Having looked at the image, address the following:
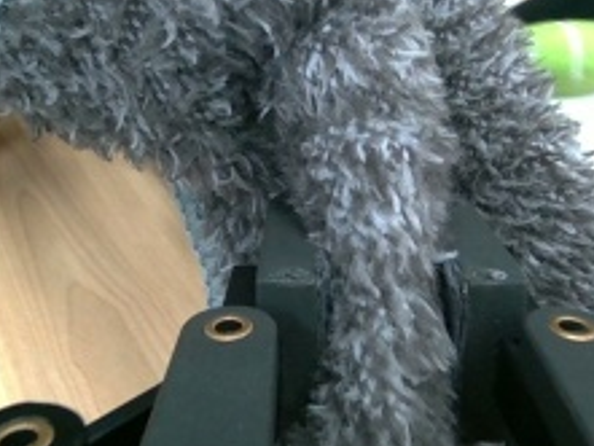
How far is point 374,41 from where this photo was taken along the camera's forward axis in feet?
0.29

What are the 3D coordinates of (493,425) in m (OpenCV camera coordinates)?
(0.027, 0.027, 0.079)

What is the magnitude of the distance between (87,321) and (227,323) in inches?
6.89

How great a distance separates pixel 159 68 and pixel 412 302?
55mm

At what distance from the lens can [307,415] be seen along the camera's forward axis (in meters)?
0.08

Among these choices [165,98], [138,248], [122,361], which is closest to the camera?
[165,98]

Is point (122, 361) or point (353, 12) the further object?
point (122, 361)

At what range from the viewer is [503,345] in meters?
0.07

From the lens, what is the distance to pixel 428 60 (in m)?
0.09

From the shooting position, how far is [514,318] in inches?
2.98

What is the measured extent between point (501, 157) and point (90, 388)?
0.17 meters

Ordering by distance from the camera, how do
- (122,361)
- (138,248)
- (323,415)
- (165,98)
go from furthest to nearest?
(138,248), (122,361), (165,98), (323,415)

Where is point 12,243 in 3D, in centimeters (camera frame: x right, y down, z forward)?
(-12.1, 0.8, 25.4)

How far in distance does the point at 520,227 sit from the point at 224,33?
0.212 feet

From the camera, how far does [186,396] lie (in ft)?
0.20

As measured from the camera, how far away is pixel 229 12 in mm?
99

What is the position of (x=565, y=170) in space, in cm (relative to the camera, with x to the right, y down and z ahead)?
(5.0, -1.0, 10.6)

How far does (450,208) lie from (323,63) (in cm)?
3.0

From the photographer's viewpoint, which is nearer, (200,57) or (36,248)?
(200,57)

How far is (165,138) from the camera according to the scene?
0.336 ft

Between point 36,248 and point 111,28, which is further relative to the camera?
point 36,248

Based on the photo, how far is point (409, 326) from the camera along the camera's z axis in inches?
2.97

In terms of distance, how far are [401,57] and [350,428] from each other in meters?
0.05
